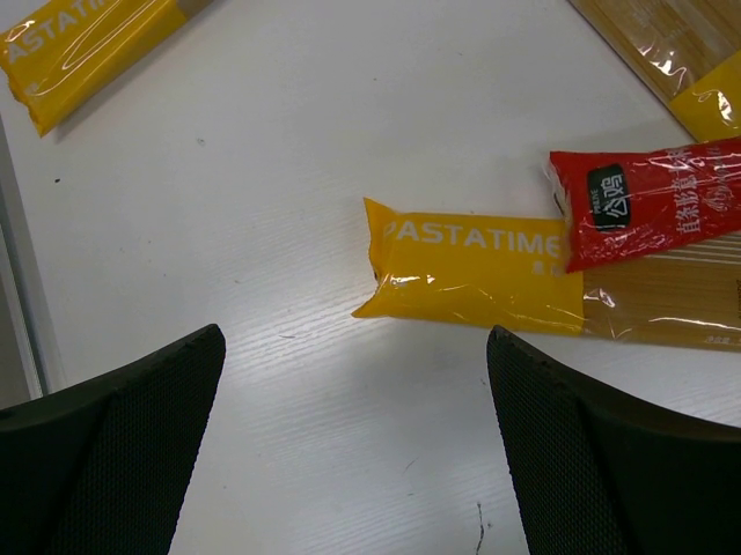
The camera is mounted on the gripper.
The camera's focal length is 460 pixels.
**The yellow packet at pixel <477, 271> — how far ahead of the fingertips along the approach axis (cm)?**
11.6 cm

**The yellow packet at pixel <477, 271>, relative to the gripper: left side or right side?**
right

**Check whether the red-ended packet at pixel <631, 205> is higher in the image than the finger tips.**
yes

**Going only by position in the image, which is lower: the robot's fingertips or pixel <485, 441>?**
pixel <485, 441>

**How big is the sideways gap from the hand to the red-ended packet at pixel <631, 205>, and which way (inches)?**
right: 6.4 in

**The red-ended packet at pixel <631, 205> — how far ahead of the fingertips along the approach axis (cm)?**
12.7 cm

